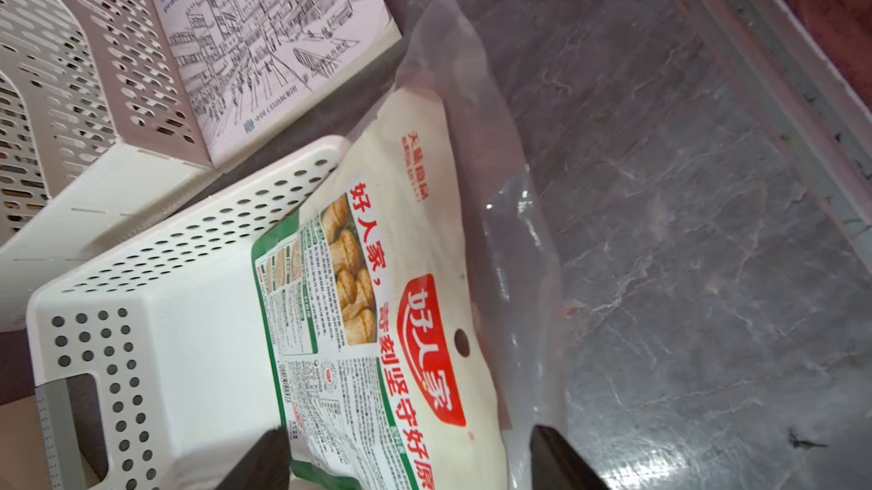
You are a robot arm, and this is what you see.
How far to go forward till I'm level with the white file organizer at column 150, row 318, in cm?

Moving straight along its axis, the tool tip reaches the level of the white file organizer at column 150, row 318 after 21.7 cm.

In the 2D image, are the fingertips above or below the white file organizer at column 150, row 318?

The fingertips appear below the white file organizer at column 150, row 318 in the 2D image.

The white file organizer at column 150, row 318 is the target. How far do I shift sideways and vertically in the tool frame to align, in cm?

To center the white file organizer at column 150, row 318 on the tool axis, the gripper moves 24.3 cm to the left and 12.8 cm down.

